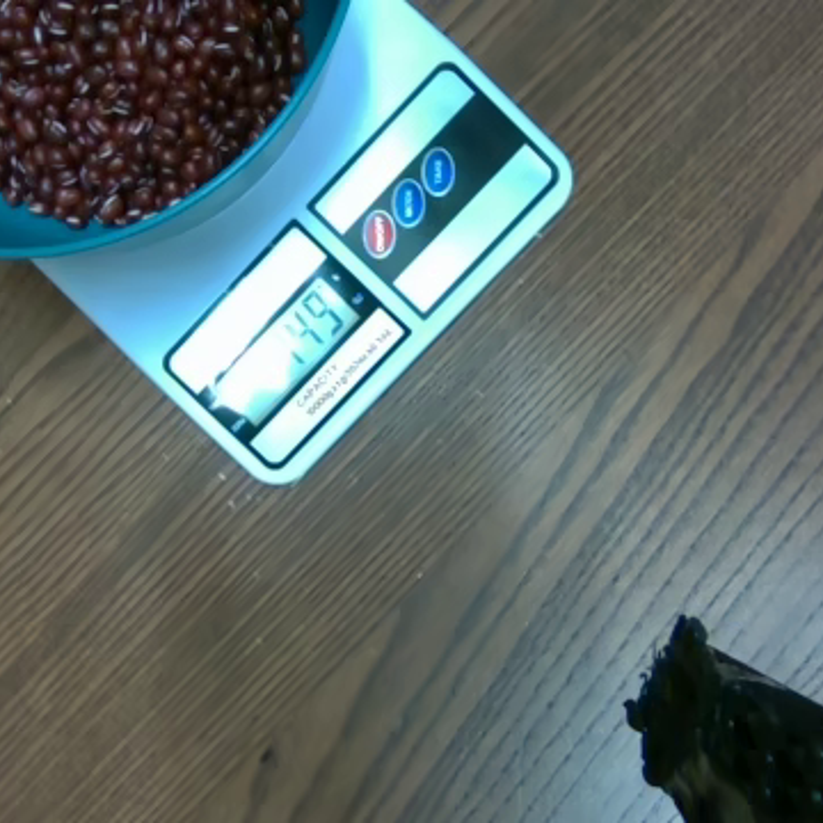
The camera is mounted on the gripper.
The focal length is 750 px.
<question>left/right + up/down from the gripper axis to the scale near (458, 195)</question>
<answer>Right by 4.9cm / up by 2.8cm.</answer>
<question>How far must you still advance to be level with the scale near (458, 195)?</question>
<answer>18.7cm.</answer>
